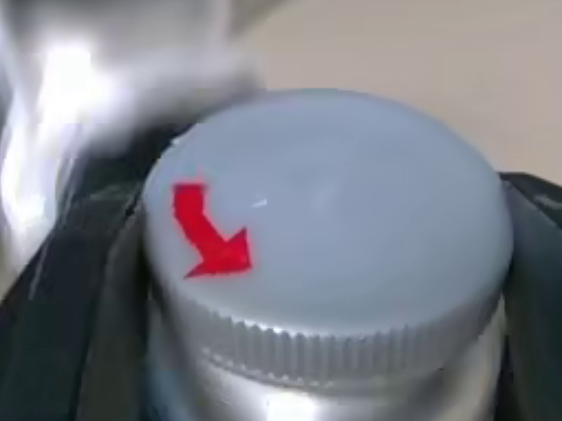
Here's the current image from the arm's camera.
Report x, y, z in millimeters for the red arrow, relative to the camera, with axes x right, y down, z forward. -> (-4, 13, 109)
